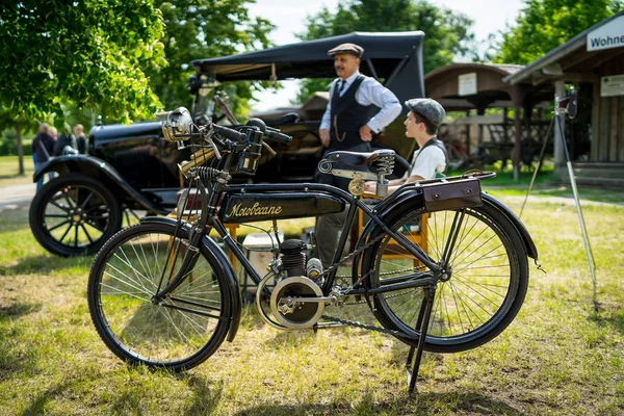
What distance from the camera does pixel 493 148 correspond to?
755 inches

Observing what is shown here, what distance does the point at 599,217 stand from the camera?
8492 mm

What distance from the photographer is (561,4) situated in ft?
87.7

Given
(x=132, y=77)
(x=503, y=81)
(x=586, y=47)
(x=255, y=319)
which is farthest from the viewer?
(x=503, y=81)

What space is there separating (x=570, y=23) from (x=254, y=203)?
83.8 ft

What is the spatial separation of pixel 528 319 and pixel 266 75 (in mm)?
4937

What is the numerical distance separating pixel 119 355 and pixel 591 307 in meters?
3.36

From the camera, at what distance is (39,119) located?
5770mm

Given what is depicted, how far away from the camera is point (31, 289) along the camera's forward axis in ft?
17.7

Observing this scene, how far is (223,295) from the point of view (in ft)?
10.5

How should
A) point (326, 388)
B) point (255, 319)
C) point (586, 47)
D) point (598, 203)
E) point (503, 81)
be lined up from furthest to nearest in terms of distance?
point (503, 81) > point (586, 47) > point (598, 203) > point (255, 319) > point (326, 388)

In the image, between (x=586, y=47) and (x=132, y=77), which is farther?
(x=586, y=47)

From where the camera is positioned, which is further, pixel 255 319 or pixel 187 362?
pixel 255 319

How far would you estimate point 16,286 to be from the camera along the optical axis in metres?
5.53

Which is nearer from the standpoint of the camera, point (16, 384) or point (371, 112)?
point (16, 384)

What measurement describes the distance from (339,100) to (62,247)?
145 inches

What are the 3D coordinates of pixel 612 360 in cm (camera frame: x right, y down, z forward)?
(174, 89, 341)

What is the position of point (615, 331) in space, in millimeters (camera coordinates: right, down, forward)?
(2001, 814, 3875)

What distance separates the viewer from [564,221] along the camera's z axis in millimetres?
8336

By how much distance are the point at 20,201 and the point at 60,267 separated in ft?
33.9

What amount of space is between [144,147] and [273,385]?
180 inches

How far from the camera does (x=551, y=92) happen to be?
18688 millimetres

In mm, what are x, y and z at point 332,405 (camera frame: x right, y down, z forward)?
(104, 1010, 3008)
